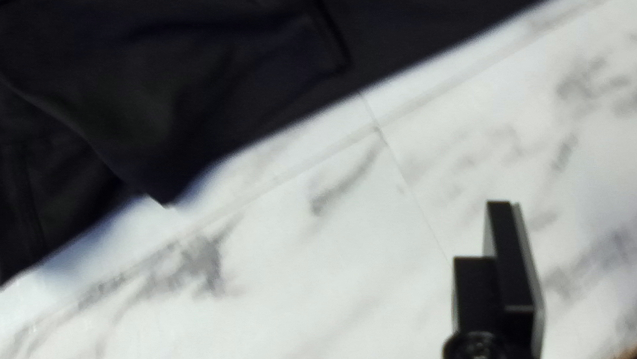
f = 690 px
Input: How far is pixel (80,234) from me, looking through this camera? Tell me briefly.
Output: The camera is separated from pixel (80,234) by 42.5 centimeters.
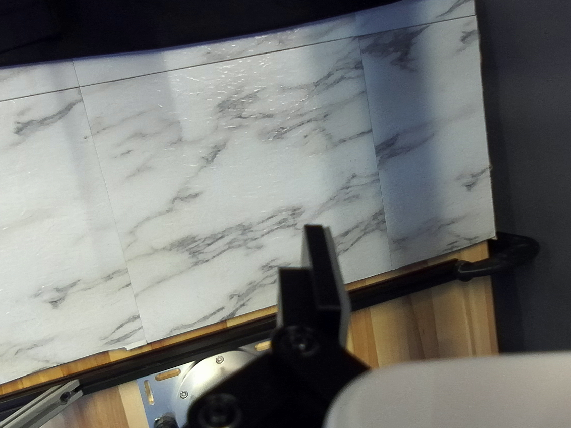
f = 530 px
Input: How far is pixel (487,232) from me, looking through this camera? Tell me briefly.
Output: The camera is separated from pixel (487,232) by 70.1 centimeters.
